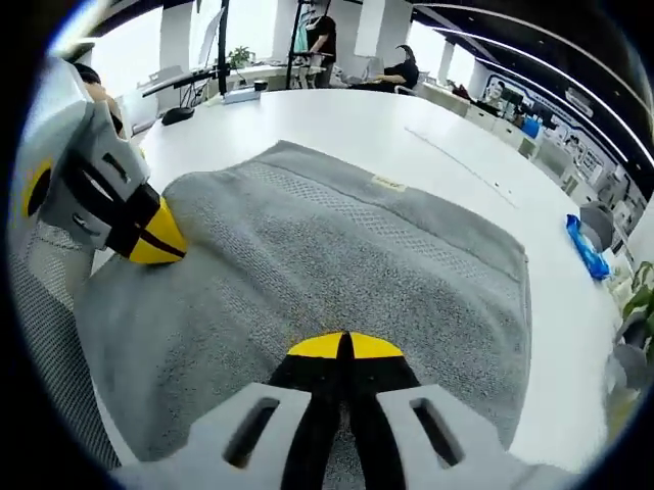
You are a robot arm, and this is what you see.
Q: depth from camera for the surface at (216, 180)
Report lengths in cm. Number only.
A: 18.5
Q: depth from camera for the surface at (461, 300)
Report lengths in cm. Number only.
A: 13.4
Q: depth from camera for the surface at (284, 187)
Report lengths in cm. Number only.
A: 20.7
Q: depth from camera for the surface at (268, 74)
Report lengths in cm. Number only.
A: 157.7
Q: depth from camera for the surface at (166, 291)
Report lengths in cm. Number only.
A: 11.8
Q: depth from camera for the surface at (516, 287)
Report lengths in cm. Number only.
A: 15.0
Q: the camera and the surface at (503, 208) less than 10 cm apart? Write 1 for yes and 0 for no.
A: 0
